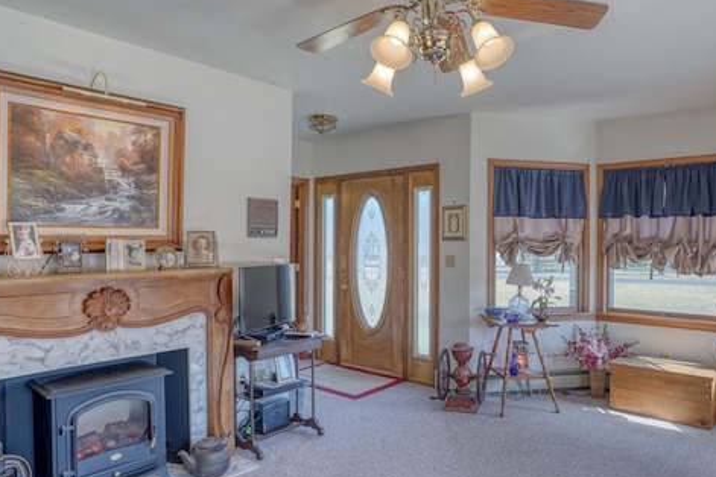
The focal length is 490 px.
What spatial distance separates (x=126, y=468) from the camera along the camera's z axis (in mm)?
2634

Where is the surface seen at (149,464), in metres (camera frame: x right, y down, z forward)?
(-1.14, 1.25, 2.71)

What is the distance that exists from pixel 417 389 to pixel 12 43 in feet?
12.6

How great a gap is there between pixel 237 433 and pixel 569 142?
3818mm

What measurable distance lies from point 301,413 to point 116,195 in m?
2.11

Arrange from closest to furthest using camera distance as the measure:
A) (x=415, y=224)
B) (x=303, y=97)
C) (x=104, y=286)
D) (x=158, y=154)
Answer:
1. (x=104, y=286)
2. (x=158, y=154)
3. (x=303, y=97)
4. (x=415, y=224)

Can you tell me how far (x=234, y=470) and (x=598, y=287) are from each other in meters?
3.55

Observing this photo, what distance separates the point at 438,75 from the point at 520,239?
178cm

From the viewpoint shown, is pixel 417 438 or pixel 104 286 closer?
pixel 104 286

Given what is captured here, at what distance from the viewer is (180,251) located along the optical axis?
3.26 metres

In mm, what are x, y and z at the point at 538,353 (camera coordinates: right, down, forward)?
(1519, 963, 3914)

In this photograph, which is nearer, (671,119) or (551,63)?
(551,63)

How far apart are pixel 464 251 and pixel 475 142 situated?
1.00 m

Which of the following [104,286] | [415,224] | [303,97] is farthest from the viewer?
[415,224]

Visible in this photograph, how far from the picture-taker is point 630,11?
2416mm

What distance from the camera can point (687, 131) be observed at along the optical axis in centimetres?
406

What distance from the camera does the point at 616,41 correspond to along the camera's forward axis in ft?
9.10

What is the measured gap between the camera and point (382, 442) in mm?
3288

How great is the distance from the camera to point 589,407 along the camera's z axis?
389 cm

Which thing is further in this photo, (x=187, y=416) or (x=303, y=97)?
(x=303, y=97)

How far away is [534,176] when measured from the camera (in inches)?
175

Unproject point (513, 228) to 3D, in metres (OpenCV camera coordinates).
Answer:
(1.46, -0.09, 4.45)

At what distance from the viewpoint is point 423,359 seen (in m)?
4.73
